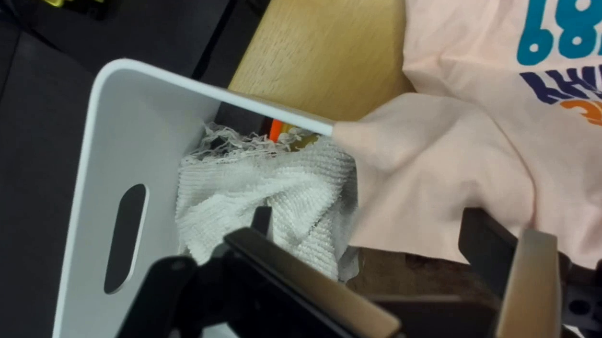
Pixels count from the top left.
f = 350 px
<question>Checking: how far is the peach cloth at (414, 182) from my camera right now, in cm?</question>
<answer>Somewhere near 15.4 centimetres.</answer>
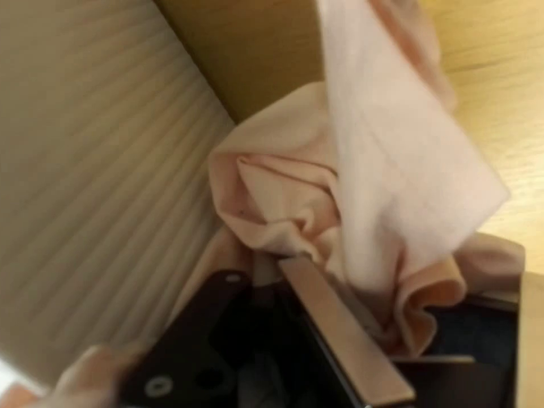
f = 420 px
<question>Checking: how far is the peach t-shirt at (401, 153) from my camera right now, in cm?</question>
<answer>Somewhere near 11.2 centimetres.</answer>
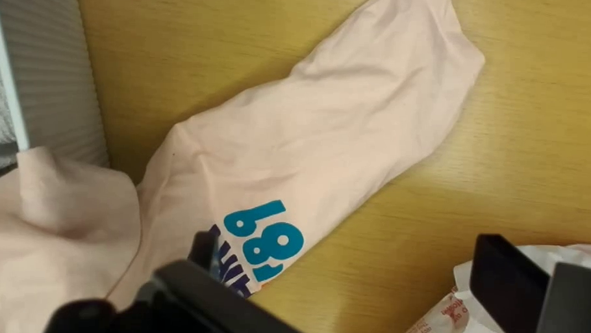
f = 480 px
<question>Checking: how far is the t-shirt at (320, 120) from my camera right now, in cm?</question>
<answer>Somewhere near 36.7 centimetres.</answer>
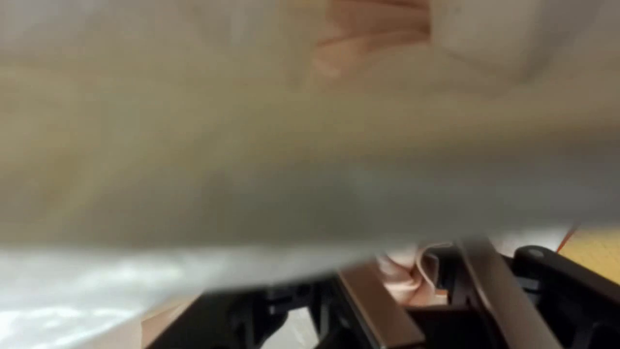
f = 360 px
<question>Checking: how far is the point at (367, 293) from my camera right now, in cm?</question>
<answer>Somewhere near 9.0 centimetres.</answer>
